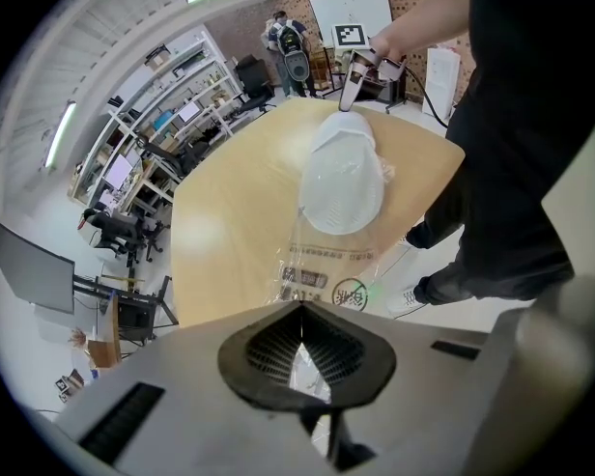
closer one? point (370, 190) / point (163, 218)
Point (370, 190) is closest.

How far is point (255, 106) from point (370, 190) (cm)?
About 260.9 centimetres, straight-line.

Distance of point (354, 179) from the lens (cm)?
Maybe 17.8 centimetres.

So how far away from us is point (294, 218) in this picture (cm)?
21.1 centimetres.

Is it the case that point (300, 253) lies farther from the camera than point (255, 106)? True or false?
False.

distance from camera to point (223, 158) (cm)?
Roughly 38.6 centimetres.

